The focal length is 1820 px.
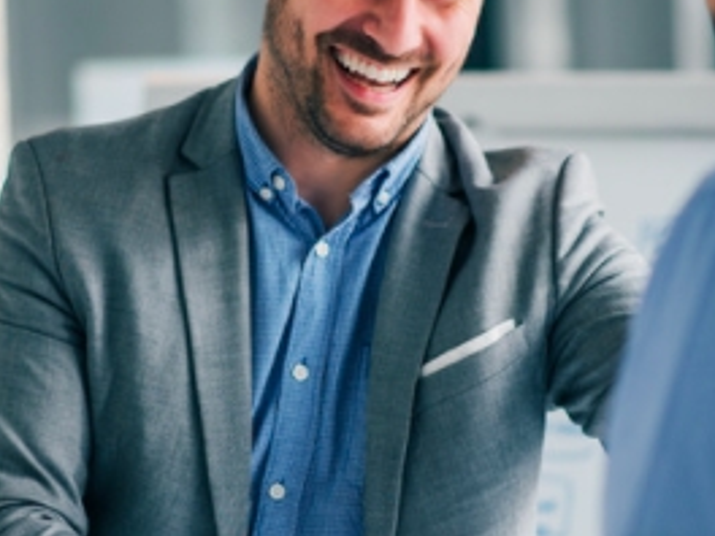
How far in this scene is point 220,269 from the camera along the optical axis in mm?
1609

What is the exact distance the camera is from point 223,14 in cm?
485

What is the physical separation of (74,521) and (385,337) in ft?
1.02

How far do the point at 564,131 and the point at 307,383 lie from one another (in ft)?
3.98

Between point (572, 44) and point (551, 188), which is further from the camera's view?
point (572, 44)

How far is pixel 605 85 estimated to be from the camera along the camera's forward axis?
107 inches

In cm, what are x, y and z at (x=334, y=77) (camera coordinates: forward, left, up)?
(162, 2, 17)

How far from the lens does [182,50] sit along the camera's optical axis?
496 centimetres

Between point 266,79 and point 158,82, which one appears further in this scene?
point 158,82

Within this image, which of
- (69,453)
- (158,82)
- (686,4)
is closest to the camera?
(69,453)

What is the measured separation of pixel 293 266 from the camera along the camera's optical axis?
1.65m

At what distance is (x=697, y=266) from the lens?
2.97 ft

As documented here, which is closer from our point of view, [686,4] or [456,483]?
[456,483]

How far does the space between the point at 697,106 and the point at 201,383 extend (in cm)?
139

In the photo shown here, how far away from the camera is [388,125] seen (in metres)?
1.62

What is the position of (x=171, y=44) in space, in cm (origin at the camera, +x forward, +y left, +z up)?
(497, 51, 61)

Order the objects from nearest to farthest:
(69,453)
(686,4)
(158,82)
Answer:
(69,453) → (158,82) → (686,4)

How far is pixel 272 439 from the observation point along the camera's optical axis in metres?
1.60

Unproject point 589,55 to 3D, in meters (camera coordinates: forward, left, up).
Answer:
(3.75, -0.48, 0.44)

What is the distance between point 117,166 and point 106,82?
1701mm

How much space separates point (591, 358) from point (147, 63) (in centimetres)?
339

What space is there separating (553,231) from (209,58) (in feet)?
10.9

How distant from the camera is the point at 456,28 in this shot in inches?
64.4
